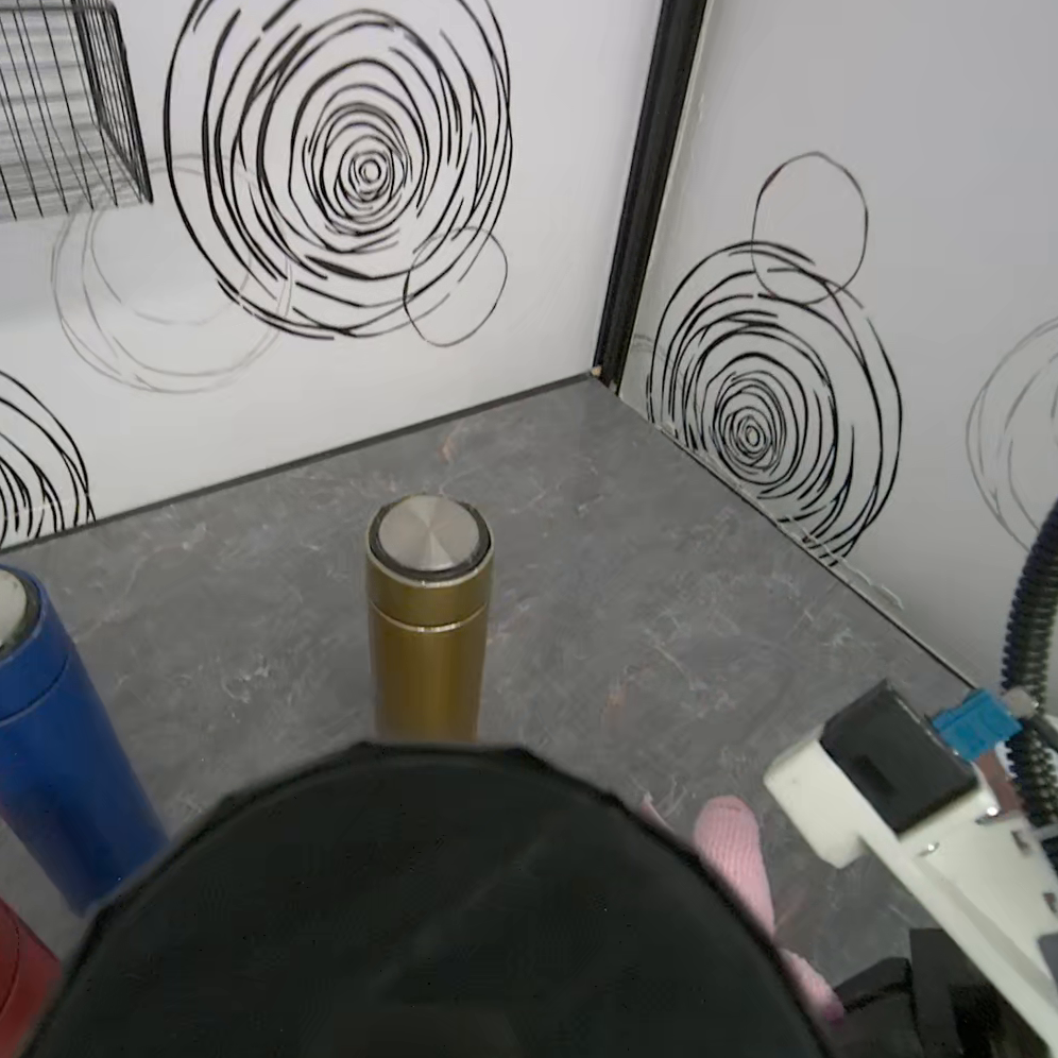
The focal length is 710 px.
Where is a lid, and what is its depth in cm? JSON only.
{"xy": [431, 538], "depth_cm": 34.0}
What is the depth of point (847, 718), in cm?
20.8
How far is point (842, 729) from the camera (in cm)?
20.6
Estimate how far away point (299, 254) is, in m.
0.659
